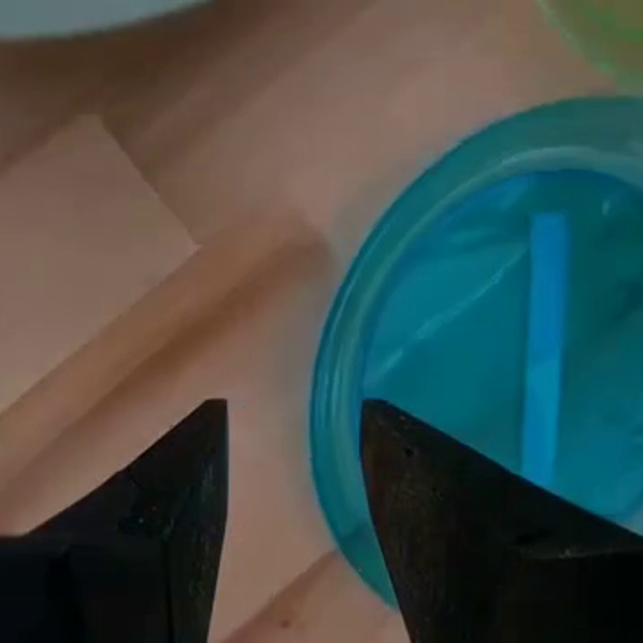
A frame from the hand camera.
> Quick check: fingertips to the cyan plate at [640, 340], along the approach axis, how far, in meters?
The cyan plate at [640, 340]: 0.068 m.
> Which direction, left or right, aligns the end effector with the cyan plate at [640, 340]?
For the cyan plate at [640, 340], it's right.
